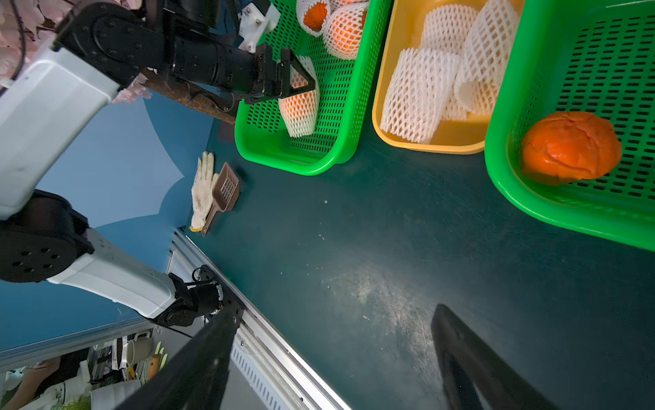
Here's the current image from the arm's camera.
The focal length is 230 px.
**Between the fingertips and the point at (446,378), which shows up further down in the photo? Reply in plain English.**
In the photo, the point at (446,378) appears further down.

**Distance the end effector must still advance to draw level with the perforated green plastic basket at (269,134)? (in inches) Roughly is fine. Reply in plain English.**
Measured along the approach axis, the fingertips are short of the perforated green plastic basket at (269,134) by 17 inches.

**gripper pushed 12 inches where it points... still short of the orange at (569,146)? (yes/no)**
No

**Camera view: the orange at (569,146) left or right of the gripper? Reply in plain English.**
The orange at (569,146) lies to the gripper's right.

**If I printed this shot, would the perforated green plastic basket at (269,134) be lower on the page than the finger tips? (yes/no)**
No.

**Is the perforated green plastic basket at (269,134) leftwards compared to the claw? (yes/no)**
Yes

